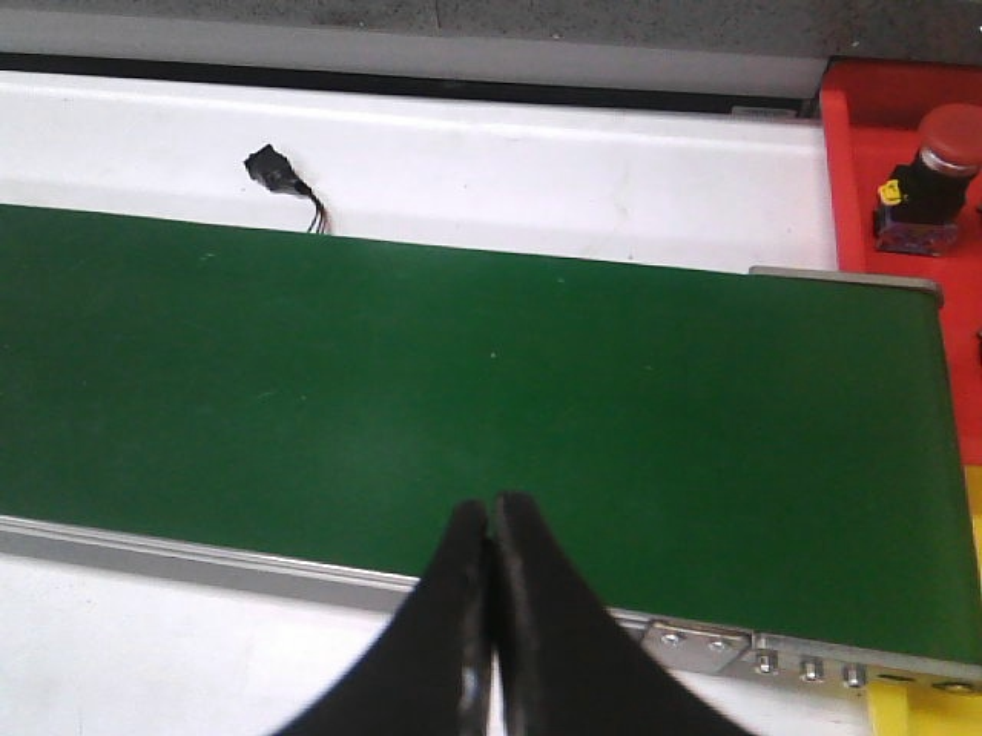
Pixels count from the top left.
Q: Left or right in the image: which way should the red-capped button at (953, 126) be moved to line up with the gripper?
A: left
Q: Would a straight-line move of 8.4in from the gripper's fingertips be enough to reach the red tray at (875, 100)? (yes/no)
A: no
Q: So the gripper's too far from the red-capped button at (953, 126) — which way should it move in the image, up or down?
A: up
Q: Hey, if I nudge the gripper 15in forward, are the fingertips going to end up past the red-capped button at (953, 126)? (yes/no)
A: yes
